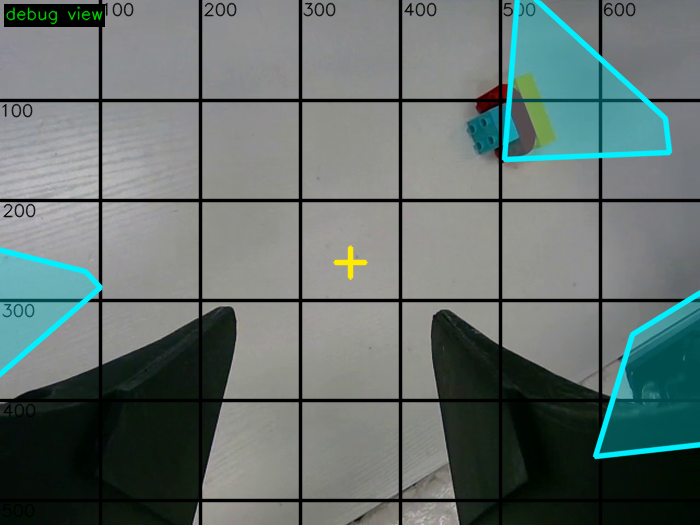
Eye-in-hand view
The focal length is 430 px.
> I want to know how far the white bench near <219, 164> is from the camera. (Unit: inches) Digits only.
11.9
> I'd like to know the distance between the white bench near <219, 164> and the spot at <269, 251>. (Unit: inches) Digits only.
2.8
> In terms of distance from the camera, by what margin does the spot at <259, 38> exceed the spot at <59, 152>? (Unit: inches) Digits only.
1.9
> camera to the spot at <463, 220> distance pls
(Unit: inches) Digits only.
14.8
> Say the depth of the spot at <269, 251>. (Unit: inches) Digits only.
12.3
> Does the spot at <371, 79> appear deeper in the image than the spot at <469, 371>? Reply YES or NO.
YES
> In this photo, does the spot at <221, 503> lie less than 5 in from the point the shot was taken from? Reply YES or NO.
NO
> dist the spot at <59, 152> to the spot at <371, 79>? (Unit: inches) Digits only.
9.1
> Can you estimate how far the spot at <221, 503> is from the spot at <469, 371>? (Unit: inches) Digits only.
10.5
